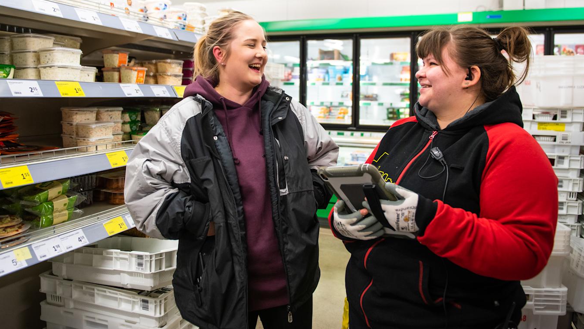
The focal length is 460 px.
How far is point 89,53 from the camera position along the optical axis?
2838 millimetres

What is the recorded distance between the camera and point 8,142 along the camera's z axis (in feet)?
6.96

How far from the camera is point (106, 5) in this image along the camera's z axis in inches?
93.8

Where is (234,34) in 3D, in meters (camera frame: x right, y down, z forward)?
(-0.22, -0.49, 1.73)

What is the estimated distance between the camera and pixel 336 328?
3161 mm

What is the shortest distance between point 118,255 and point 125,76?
1021mm

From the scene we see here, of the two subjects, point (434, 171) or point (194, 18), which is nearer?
point (434, 171)

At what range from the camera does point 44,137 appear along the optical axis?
2.67m

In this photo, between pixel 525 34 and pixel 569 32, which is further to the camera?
pixel 569 32

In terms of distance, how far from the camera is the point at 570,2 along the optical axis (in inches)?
247

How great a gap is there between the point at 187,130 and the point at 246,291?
59cm

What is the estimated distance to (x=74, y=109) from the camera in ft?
7.72

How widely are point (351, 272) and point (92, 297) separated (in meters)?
1.44

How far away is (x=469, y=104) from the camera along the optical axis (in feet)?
4.73

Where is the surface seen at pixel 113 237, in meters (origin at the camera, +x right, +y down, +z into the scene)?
(-1.04, 0.43, 2.64)

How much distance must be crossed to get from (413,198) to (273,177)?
554 mm

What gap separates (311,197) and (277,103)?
1.22 ft

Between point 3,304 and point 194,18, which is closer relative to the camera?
point 3,304

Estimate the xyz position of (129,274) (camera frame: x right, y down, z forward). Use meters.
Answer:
(-0.80, 0.54, 2.23)

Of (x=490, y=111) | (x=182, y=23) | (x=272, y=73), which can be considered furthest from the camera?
(x=272, y=73)

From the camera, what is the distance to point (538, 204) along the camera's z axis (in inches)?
47.2

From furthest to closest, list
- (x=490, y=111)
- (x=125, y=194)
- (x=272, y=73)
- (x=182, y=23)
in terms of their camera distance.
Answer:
1. (x=272, y=73)
2. (x=182, y=23)
3. (x=125, y=194)
4. (x=490, y=111)

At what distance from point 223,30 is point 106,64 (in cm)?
116
